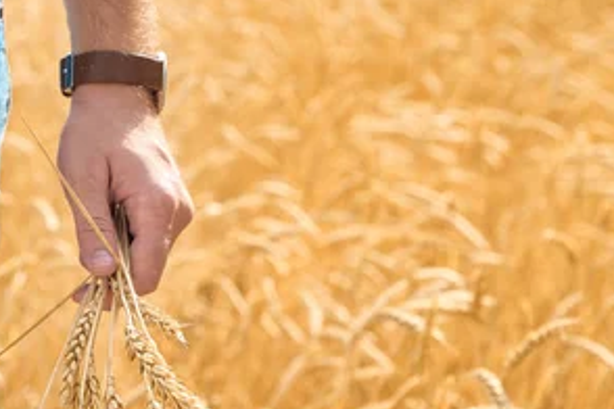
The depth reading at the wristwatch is 1.35 m.
